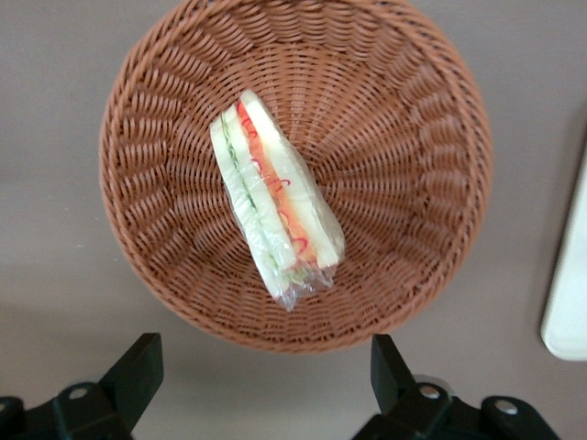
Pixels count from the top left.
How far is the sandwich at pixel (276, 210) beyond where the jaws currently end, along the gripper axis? 2.7 inches along the approach axis.
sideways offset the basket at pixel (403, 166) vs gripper Estimate: 4.1 inches to the right.
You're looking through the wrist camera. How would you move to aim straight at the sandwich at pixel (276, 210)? Jog 0.0 inches to the right and 2.0 inches up.
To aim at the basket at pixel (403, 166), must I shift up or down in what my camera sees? It has to go up to point at the basket at pixel (403, 166).
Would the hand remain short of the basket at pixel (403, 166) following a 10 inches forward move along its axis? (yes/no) No.
